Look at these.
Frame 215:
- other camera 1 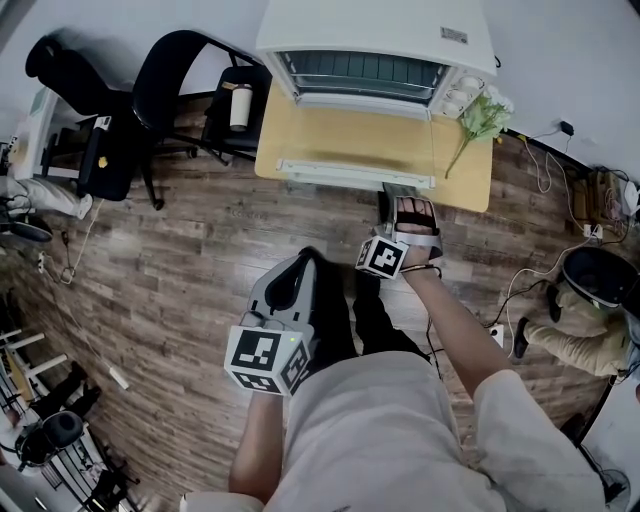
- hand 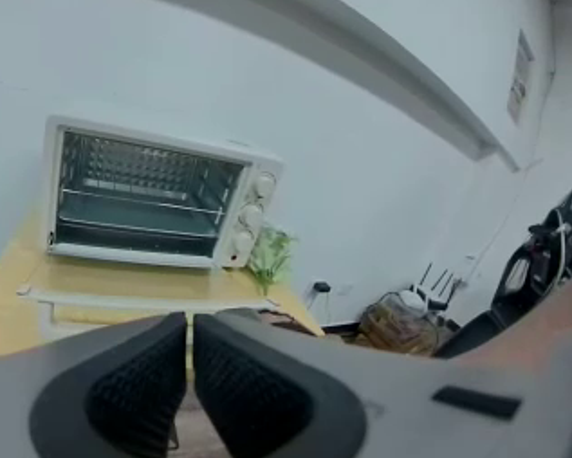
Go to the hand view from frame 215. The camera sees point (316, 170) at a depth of 44 inches.
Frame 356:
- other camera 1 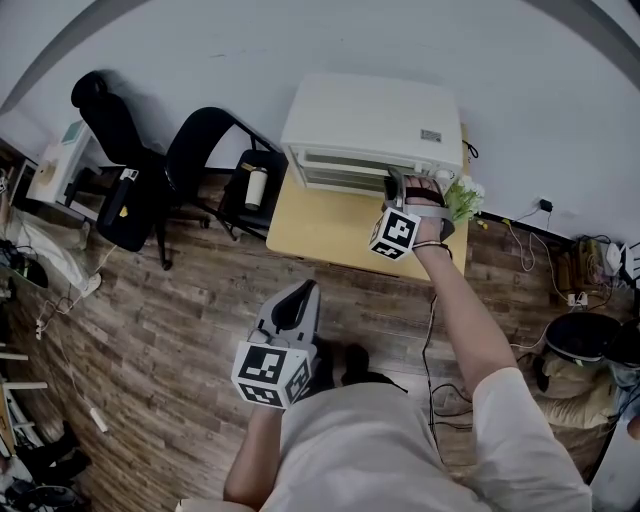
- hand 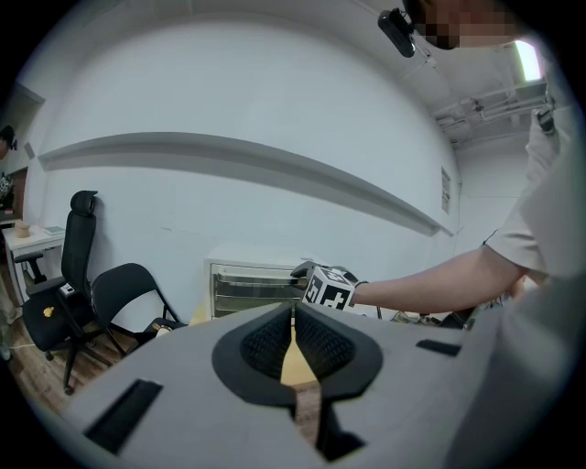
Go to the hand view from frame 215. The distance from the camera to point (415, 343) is 67 inches.
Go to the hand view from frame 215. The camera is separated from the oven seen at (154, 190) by 24 inches.
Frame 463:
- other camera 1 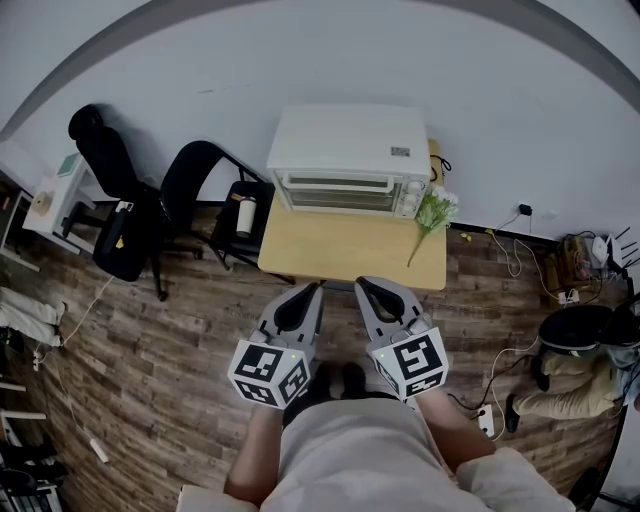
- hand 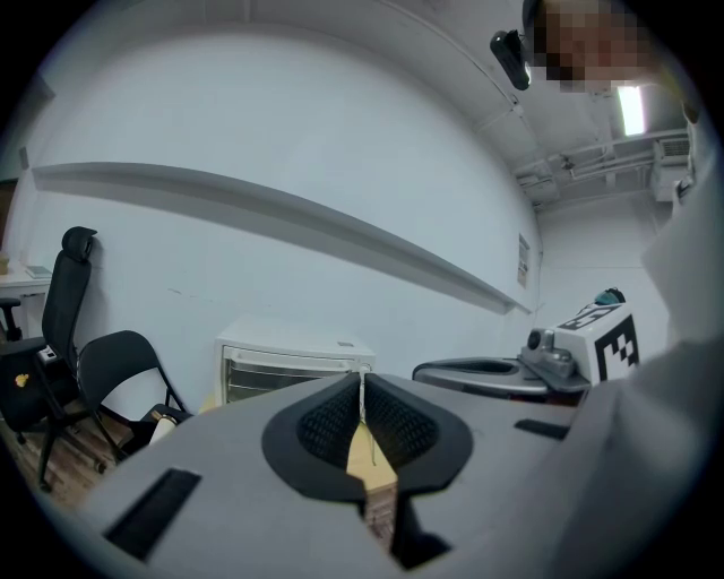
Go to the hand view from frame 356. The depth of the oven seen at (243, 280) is 14 inches.
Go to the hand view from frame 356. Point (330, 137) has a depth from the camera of 27 inches.
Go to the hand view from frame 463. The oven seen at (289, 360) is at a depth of 15 inches.
